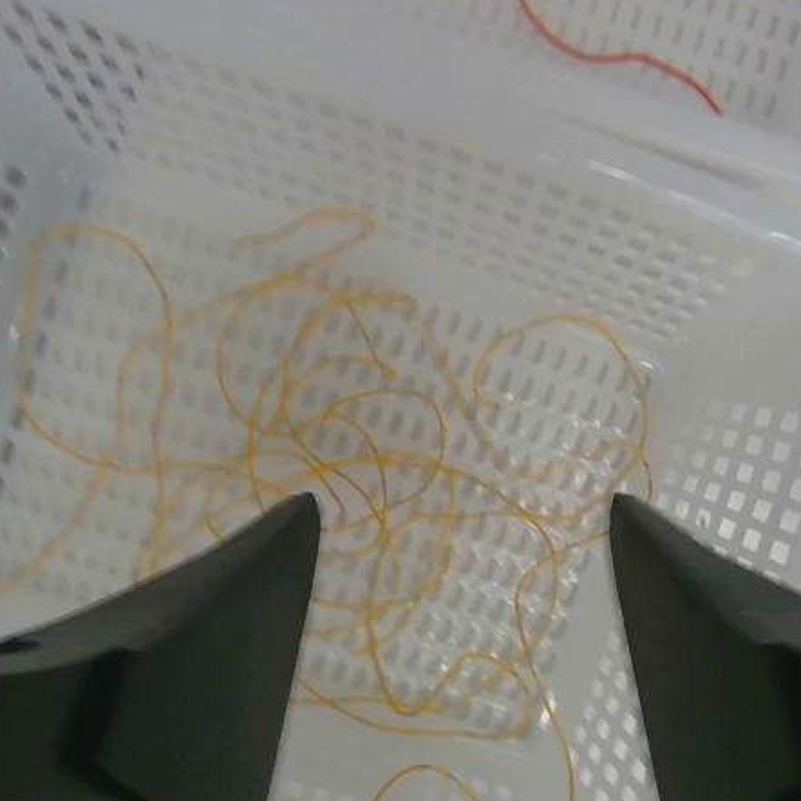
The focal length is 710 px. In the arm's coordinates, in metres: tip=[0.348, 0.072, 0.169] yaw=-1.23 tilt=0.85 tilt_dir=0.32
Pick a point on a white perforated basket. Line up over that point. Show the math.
White perforated basket: at (185, 118)
Where the gripper would land: (458, 457)
Error right in the picture ≈ -0.097 m
Error up in the picture ≈ 0.125 m
Picture right, in the arm's axes = (cos(yaw), sin(yaw)) = (cos(-1.23), sin(-1.23)) = (0.334, -0.942)
Picture up, in the arm's axes = (-sin(yaw), cos(yaw)) = (0.942, 0.334)
Move = error right · picture right + error up · picture up = -0.097 · (0.334, -0.942) + 0.125 · (0.942, 0.334) = (0.085, 0.133) m
Goal = tip + move = (0.348, 0.072) + (0.085, 0.133) = (0.433, 0.205) m
Distance to move = √(0.085² + 0.133²) = 0.158 m
Lined up before the move (within 0.02 m)? 0.158 ≥ 0.02, so no
